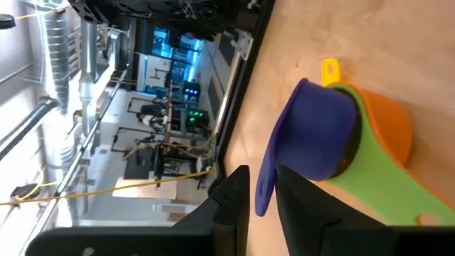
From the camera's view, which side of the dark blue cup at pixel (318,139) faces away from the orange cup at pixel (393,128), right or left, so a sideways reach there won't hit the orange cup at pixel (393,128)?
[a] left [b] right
a
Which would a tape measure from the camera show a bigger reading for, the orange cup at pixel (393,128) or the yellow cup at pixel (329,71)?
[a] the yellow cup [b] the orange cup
a
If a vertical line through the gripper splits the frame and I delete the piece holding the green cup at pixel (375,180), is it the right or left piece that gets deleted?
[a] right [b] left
a
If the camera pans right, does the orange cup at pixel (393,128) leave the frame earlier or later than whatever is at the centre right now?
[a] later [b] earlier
a
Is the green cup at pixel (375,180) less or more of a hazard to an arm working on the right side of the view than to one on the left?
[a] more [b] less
a
